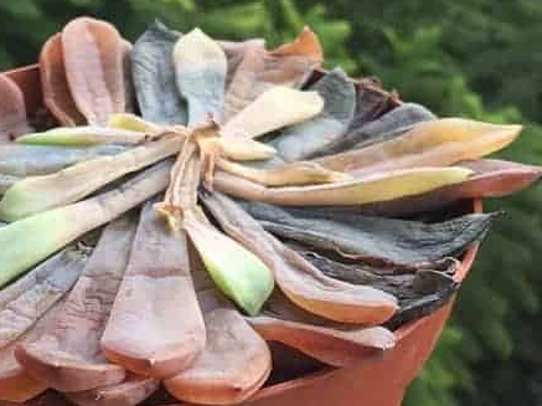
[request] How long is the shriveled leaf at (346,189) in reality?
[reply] I'd guess 48 millimeters.
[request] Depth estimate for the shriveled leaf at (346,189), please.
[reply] Looks like 297 millimeters.
